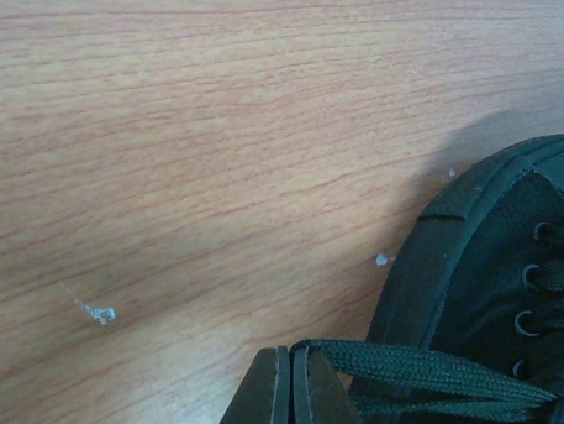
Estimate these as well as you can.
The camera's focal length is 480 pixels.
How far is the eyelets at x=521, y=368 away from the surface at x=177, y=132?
The distance is about 129mm.
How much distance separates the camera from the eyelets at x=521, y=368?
149mm.
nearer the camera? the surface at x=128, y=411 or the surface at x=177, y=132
The closer one is the surface at x=128, y=411.
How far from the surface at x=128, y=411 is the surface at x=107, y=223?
49mm
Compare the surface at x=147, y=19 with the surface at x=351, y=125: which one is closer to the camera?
The surface at x=147, y=19 is closest.
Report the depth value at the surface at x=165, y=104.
Approximately 145mm.
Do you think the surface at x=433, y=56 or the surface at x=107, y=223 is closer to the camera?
That's the surface at x=107, y=223.
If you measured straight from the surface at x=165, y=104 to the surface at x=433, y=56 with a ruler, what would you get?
About 125mm, straight-line.
